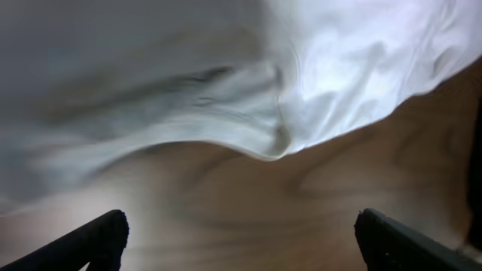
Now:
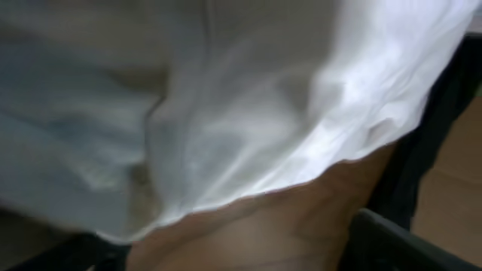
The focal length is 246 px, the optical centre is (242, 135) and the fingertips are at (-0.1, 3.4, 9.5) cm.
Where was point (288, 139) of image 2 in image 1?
[352, 90]
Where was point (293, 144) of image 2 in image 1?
[359, 91]
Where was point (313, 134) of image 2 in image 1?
[371, 80]
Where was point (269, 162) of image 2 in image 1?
[346, 107]
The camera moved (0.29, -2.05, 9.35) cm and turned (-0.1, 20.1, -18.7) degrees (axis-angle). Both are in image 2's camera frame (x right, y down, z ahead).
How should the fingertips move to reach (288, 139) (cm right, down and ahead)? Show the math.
In image 1: (352, 90)
Lens distortion: small
Without the rotation = (352, 90) rotated by (0.1, -20.1, 18.7) degrees = (268, 115)
Disparity in y = 115 - 139 = -24 px
Pixels from centre = 115 - 135 = -20 px
Depth = (focal length · move down - pixels from centre · move ahead) / disparity = (246 · (-2.05) - (-20) · 9.35) / (-24) = (-504.3 - (-187)) / (-24) = -317.3 / (-24) = 13.2 cm
Right of the camera = (x - centre x) · depth / focal length = (288 - 242) · 13.2 / 246 = 2.5 cm
Down from the camera = (y - centre y) · depth / focal length = (139 - 135) · 13.2 / 246 = 0.2 cm
From the fingertips = (right, down, depth) - fingertips = (2.5, 0.2, 13.2) - (-0.1, 3.4, 9.5) = (2.6, -3.2, 3.7) cm
Between the fingers? no
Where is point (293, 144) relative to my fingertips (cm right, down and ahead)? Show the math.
In image 1: (359, 91)
Lens distortion: small
Without the rotation = (359, 91) rotated by (0.1, -20.1, 18.7) degrees = (273, 118)
Disparity in y = 118 - 144 = -26 px
Pixels from centre = 118 - 135 = -17 px
Depth = (focal length · move down - pixels from centre · move ahead) / disparity = (246 · (-2.05) - (-17) · 9.35) / (-26) = (-504.3 - (-158.95)) / (-26) = -345.35 / (-26) = 13.3 cm
Right of the camera = (x - centre x) · depth / focal length = (293 - 242) · 13.3 / 246 = 2.8 cm
Down from the camera = (y - centre y) · depth / focal length = (144 - 135) · 13.3 / 246 = 0.5 cm
From the fingertips = (right, down, depth) - fingertips = (2.8, 0.5, 13.3) - (-0.1, 3.4, 9.5) = (2.9, -2.9, 3.8) cm
Between the fingers? no
